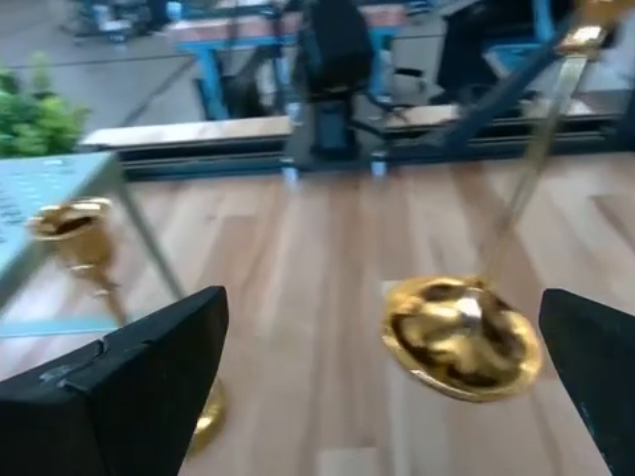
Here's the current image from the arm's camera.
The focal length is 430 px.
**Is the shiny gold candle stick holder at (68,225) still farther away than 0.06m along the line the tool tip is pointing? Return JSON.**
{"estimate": true}

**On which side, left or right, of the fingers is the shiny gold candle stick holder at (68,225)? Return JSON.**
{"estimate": "left"}

